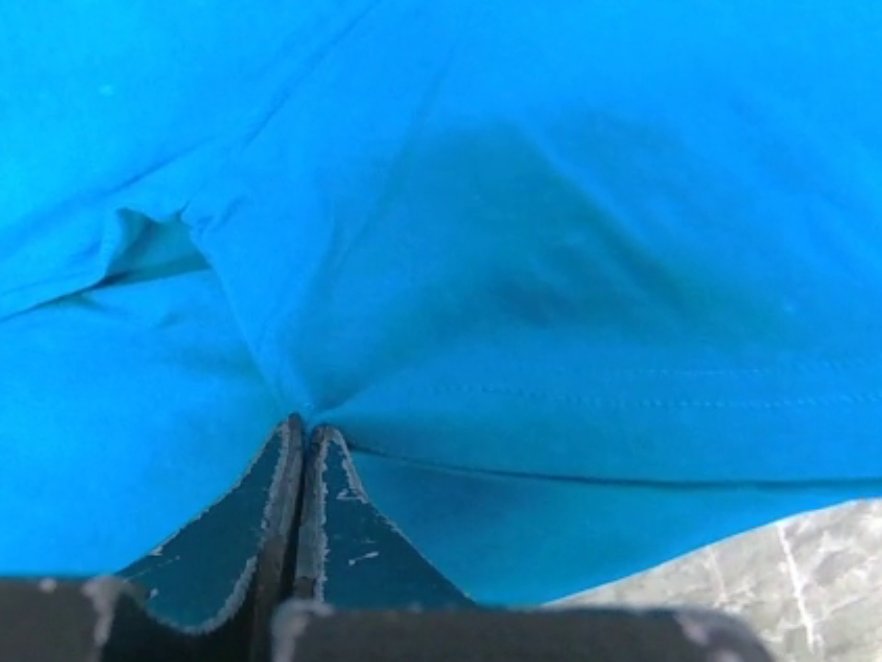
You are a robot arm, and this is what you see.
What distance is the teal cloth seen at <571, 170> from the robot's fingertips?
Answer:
9.3 cm
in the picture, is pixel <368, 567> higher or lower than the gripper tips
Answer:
lower
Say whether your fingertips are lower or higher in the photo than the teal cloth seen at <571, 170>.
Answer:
lower
